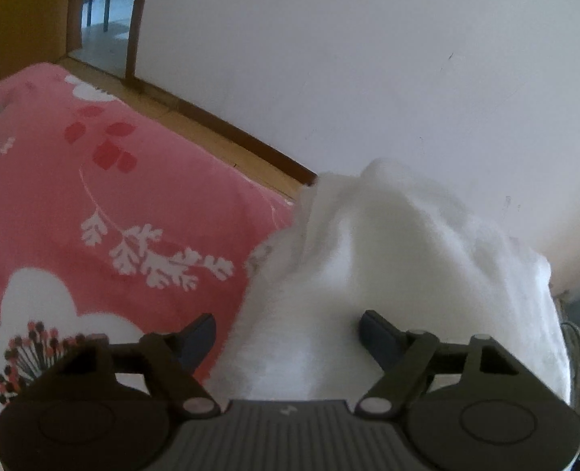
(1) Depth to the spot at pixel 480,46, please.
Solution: approximately 65.1 cm
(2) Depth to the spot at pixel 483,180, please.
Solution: approximately 92.7 cm
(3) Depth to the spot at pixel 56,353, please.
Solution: approximately 20.2 cm
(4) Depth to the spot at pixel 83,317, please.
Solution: approximately 23.5 cm
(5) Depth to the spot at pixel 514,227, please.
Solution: approximately 96.6 cm
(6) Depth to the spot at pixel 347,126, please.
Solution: approximately 104.6 cm
